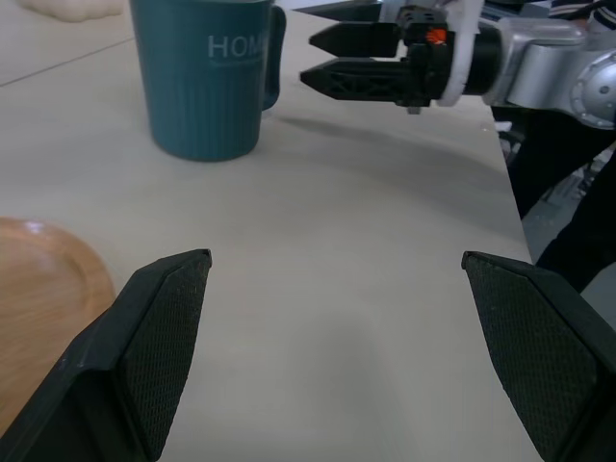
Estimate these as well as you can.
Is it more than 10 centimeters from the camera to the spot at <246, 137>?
yes
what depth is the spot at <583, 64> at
23.4 centimeters
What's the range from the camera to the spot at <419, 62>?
23.8 centimeters
